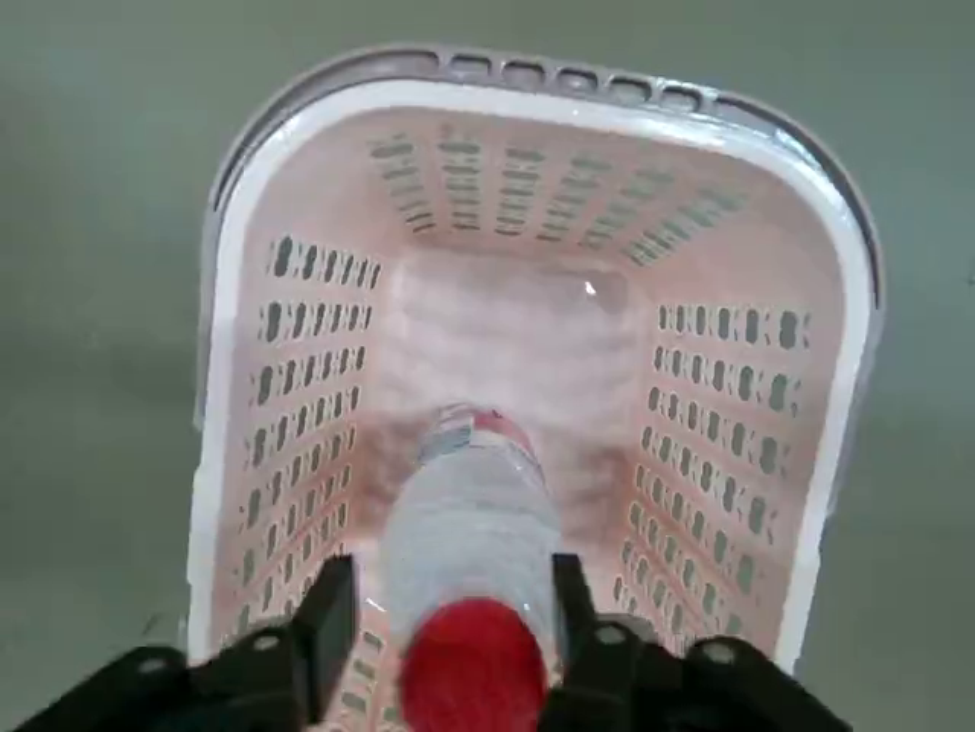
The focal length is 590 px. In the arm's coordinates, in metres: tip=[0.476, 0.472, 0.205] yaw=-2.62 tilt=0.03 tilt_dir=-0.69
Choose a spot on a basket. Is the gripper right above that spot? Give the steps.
Basket: at (625, 260)
Going straight down, the gripper lands at: (457, 575)
Gap right in the picture ≈ 0.080 m
Gap up in the picture ≈ 0.097 m
Picture right, in the arm's axes = (cos(yaw), sin(yaw)) = (cos(-2.62), sin(-2.62)) = (-0.867, -0.498)
Picture up, in the arm's axes = (-sin(yaw), cos(yaw)) = (0.498, -0.867)
Move = gap right × picture right + gap up × picture up = 0.080 × (-0.867, -0.498) + 0.097 × (0.498, -0.867) = (-0.021, -0.124) m
Target = tip + move = (0.476, 0.472) + (-0.021, -0.124) = (0.455, 0.348) m
Distance to move = √((-0.021)² + (-0.124)²) = 0.126 m
Lined up (within 0.02 m)? 0.126 ≥ 0.02, so no
